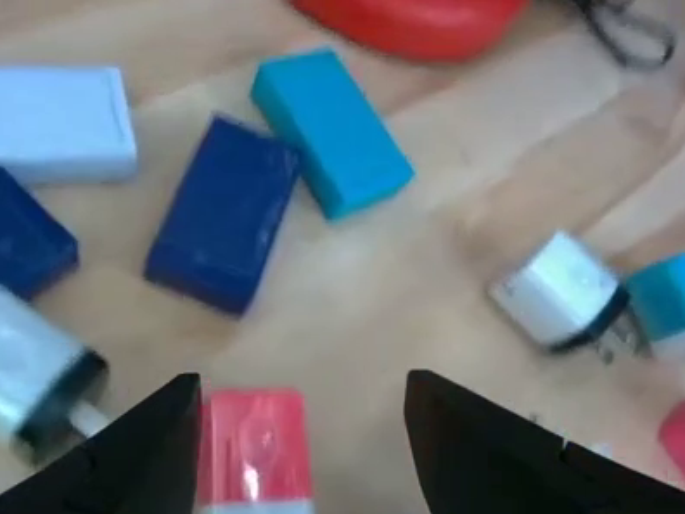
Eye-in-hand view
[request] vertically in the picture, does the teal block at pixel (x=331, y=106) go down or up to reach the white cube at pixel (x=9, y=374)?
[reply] down
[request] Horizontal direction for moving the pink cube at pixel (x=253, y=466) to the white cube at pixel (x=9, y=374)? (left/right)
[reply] left
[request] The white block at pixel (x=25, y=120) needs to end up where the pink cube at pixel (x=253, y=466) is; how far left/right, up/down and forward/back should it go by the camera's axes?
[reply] right 7.0 centimetres; down 9.5 centimetres; back 3.3 centimetres
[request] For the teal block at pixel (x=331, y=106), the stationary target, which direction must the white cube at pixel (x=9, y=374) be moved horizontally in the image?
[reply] right
